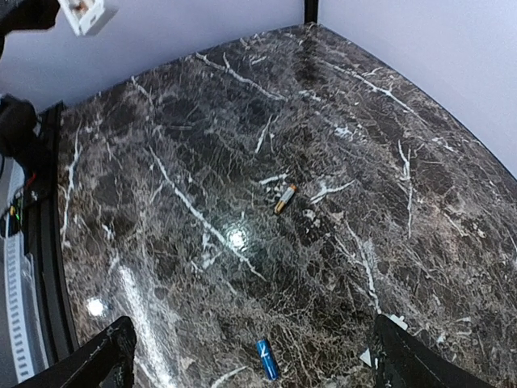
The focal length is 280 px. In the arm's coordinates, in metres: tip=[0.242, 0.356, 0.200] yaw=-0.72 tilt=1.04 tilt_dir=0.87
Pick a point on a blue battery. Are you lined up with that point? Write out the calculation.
Blue battery: at (262, 345)
Spot straight below the gripper: (260, 351)
Gap right in the picture ≈ 0.003 m
Gap up in the picture ≈ 0.006 m
Picture right, in the arm's axes = (cos(yaw), sin(yaw)) = (cos(-0.72), sin(-0.72)) = (0.752, -0.659)
Picture up, in the arm's axes = (-sin(yaw), cos(yaw)) = (0.659, 0.752)
Move = gap right × picture right + gap up × picture up = 0.003 × (0.752, -0.659) + 0.006 × (0.659, 0.752) = (0.006, 0.003) m
Goal = tip + move = (0.242, 0.356) + (0.006, 0.003) = (0.248, 0.359) m
Length of the move = √(0.006² + 0.003²) = 0.007 m
Lined up (within 0.02 m)? 0.007 < 0.02, so yes
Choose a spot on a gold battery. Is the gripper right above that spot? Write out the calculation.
Gold battery: at (292, 189)
Spot straight below the gripper: (260, 351)
Gap right in the picture ≈ 0.043 m
Gap up in the picture ≈ 0.191 m
Picture right, in the arm's axes = (cos(yaw), sin(yaw)) = (cos(-0.72), sin(-0.72)) = (0.752, -0.659)
Picture up, in the arm's axes = (-sin(yaw), cos(yaw)) = (0.659, 0.752)
Move = gap right × picture right + gap up × picture up = 0.043 × (0.752, -0.659) + 0.191 × (0.659, 0.752) = (0.158, 0.115) m
Goal = tip + move = (0.242, 0.356) + (0.158, 0.115) = (0.400, 0.471) m
Length of the move = √(0.158² + 0.115²) = 0.195 m
Lined up (within 0.02 m)? 0.195 ≥ 0.02, so no
